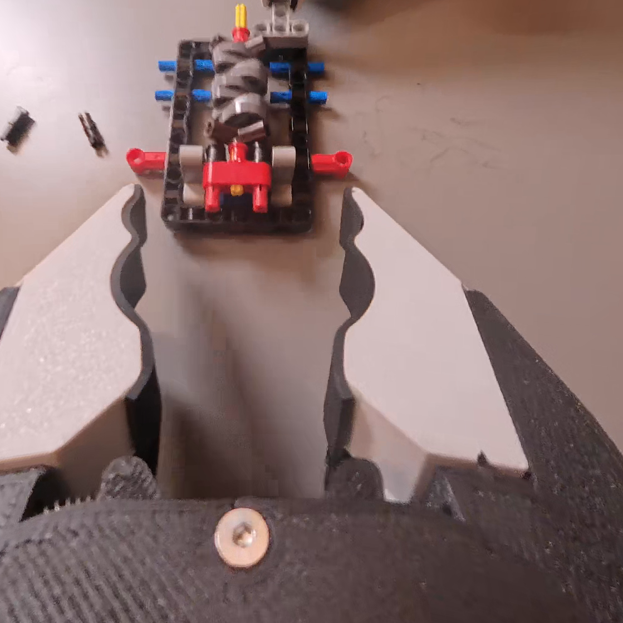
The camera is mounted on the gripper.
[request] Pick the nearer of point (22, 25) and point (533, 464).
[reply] Point (533, 464)
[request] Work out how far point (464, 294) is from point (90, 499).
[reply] 7.7cm
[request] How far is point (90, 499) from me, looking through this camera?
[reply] 7.1cm
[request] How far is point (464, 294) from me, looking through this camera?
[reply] 9.7cm
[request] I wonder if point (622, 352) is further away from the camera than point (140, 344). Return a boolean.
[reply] True
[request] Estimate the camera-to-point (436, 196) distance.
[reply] 18.2cm
